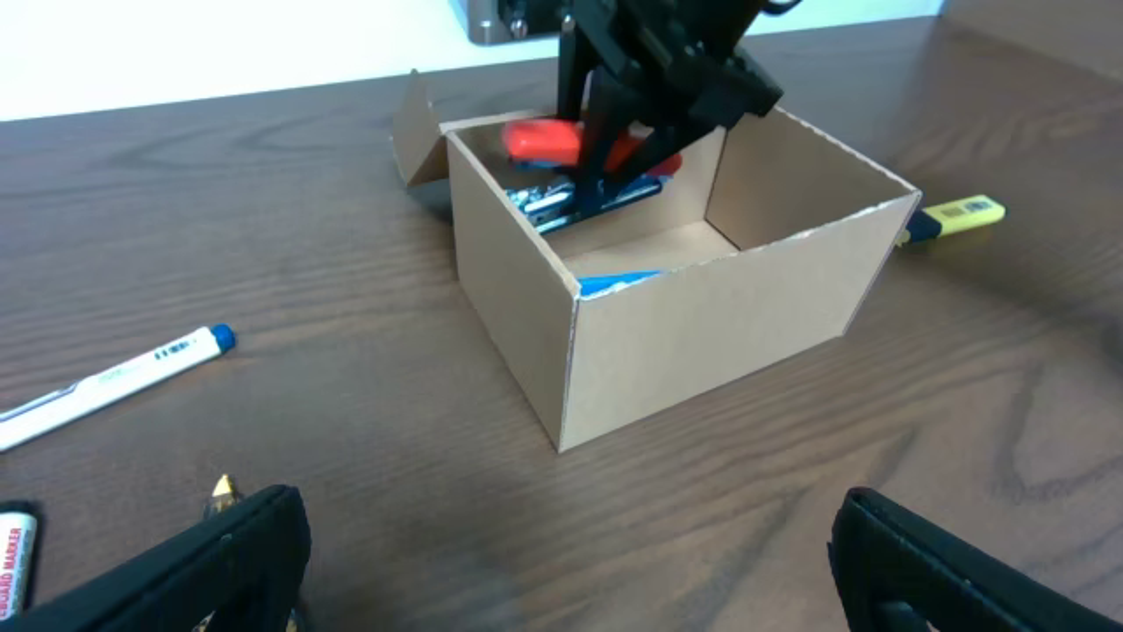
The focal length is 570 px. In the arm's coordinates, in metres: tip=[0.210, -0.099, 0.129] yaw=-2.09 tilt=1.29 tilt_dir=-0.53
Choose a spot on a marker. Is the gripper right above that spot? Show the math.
Marker: at (107, 387)
Spot straight below the gripper: below the image
Offset right in the image ≈ -0.206 m
Offset up in the image ≈ 0.124 m
Image right, in the arm's axes = (cos(yaw), sin(yaw)) = (cos(-2.09), sin(-2.09)) = (-0.496, -0.868)
Image up, in the arm's axes = (-sin(yaw), cos(yaw)) = (0.868, -0.496)
Move = offset right × image right + offset up × image up = -0.206 × (-0.496, -0.868) + 0.124 × (0.868, -0.496) = (0.210, 0.117) m
Target = tip + move = (0.210, -0.099) + (0.210, 0.117) = (0.420, 0.018) m
Distance to move = √(0.210² + 0.117²) = 0.240 m
Lined up (within 0.02 m)? 0.240 ≥ 0.02, so no
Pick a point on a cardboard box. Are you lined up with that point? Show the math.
Cardboard box: at (769, 225)
Spot straight below the gripper: below the image
Offset right in the image ≈ 0.134 m
Offset up in the image ≈ 0.257 m
Image right, in the arm's axes = (cos(yaw), sin(yaw)) = (cos(-2.09), sin(-2.09)) = (-0.496, -0.868)
Image up, in the arm's axes = (-sin(yaw), cos(yaw)) = (0.868, -0.496)
Move = offset right × image right + offset up × image up = 0.134 × (-0.496, -0.868) + 0.257 × (0.868, -0.496) = (0.157, -0.244) m
Target = tip + move = (0.210, -0.099) + (0.157, -0.244) = (0.367, -0.343) m
Distance to move = √(0.157² + (-0.244)²) = 0.290 m
Lined up (within 0.02 m)? 0.290 ≥ 0.02, so no
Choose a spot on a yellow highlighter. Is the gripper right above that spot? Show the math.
Yellow highlighter: at (941, 220)
Spot straight below the gripper: below the image
Offset right in the image ≈ 0.282 m
Offset up in the image ≈ 0.307 m
Image right, in the arm's axes = (cos(yaw), sin(yaw)) = (cos(-2.09), sin(-2.09)) = (-0.496, -0.868)
Image up, in the arm's axes = (-sin(yaw), cos(yaw)) = (0.868, -0.496)
Move = offset right × image right + offset up × image up = 0.282 × (-0.496, -0.868) + 0.307 × (0.868, -0.496) = (0.127, -0.397) m
Target = tip + move = (0.210, -0.099) + (0.127, -0.397) = (0.337, -0.496) m
Distance to move = √(0.127² + (-0.397)²) = 0.417 m
Lined up (within 0.02 m)? 0.417 ≥ 0.02, so no
